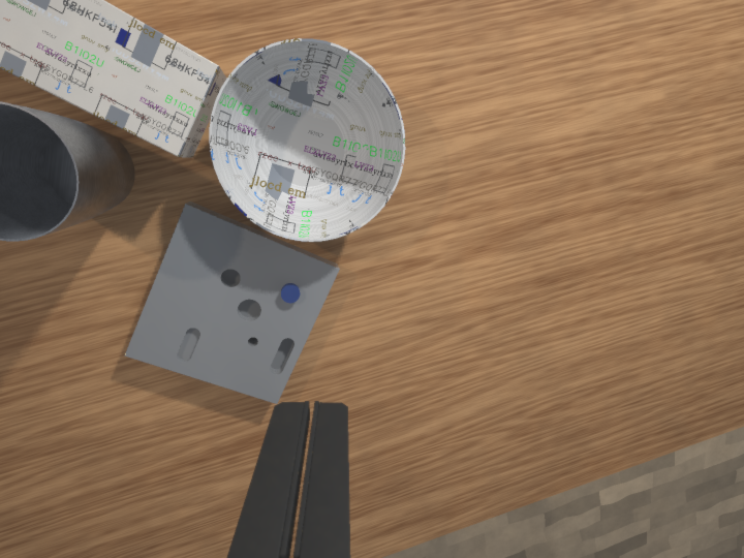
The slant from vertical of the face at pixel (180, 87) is 90 deg.
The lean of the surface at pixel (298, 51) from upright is 18 deg.
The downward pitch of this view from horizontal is 72 deg.
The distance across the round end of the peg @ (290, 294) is 1.8 cm.
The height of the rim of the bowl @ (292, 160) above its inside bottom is 6.4 cm.
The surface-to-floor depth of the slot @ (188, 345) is 0.5 cm.
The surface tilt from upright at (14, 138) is 3 deg.
